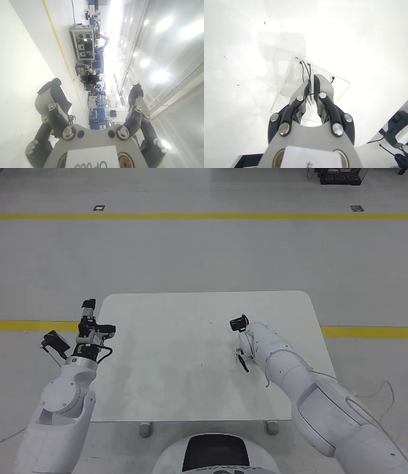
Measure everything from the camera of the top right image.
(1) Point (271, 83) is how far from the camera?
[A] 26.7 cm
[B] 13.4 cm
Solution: B
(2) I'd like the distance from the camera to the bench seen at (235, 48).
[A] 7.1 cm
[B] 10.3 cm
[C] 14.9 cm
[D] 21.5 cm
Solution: B
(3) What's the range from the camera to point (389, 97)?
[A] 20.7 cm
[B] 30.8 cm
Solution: A
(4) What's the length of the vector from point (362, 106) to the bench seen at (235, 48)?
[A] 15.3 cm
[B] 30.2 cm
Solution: B
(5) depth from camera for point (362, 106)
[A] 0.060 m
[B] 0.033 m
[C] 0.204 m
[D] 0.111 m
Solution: C
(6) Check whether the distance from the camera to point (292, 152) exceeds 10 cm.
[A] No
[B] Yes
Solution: A
